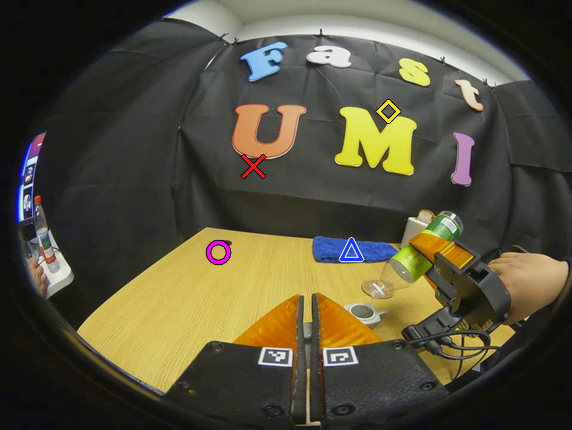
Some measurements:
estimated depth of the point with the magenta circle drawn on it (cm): 55.8
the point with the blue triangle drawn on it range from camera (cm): 58.5
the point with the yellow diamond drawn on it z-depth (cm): 60.9
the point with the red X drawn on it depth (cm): 73.1
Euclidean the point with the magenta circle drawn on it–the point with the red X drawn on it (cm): 39.5
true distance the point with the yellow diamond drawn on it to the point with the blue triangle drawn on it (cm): 66.0
